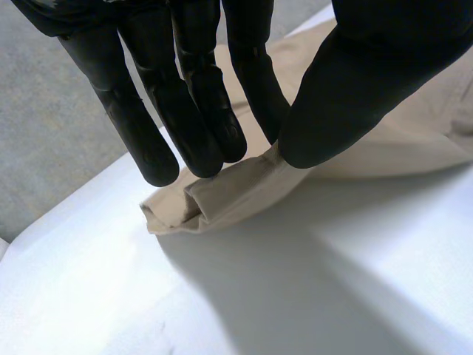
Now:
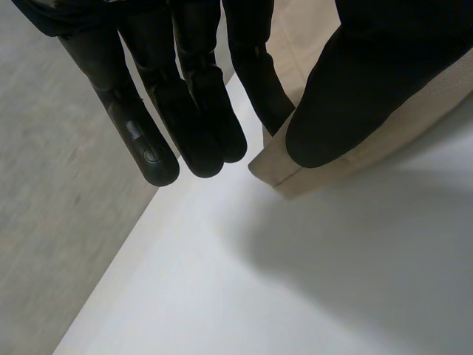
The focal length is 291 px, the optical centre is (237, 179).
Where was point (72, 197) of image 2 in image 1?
[103, 111]
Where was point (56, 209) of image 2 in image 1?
[90, 115]
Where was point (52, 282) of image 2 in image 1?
[71, 160]
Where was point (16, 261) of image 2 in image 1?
[55, 138]
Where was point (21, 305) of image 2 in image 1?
[49, 166]
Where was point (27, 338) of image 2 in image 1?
[45, 188]
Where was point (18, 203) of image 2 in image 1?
[68, 102]
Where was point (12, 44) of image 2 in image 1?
out of view
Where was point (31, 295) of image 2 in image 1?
[56, 163]
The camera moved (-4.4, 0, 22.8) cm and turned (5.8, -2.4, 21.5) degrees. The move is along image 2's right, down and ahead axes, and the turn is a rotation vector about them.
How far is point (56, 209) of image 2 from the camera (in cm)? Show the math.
Same point in image 1: (90, 115)
Lens distortion: small
Corrected for the turn = (90, 115) rotated by (-5.8, 2.4, -21.5) degrees = (98, 200)
Shift in x = 98 - 56 = 42 px
Pixels from centre = 98 - 237 = -139 px
Depth = (focal length * move right - pixels from centre * move ahead) / shift = (291 * (-4.4) - (-139) * 22.8) / 42 = (-1280.4 - (-3169.2)) / 42 = 1888.8 / 42 = 45.0 cm
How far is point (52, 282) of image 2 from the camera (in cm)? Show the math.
Same point in image 1: (71, 160)
Lens distortion: small
Corrected for the turn = (71, 160) rotated by (-5.8, 2.4, -21.5) degrees = (95, 248)
Shift in x = 95 - 52 = 43 px
Pixels from centre = 95 - 237 = -142 px
Depth = (focal length * move right - pixels from centre * move ahead) / shift = (291 * (-4.4) - (-142) * 22.8) / 43 = (-1280.4 - (-3237.6)) / 43 = 1957.2 / 43 = 45.5 cm
